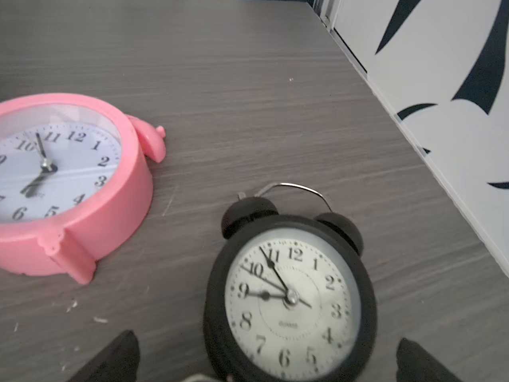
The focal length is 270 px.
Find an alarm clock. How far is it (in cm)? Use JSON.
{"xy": [291, 311], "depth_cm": 12.7}
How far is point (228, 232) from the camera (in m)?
0.160
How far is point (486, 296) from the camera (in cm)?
20.0
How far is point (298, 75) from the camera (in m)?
0.318
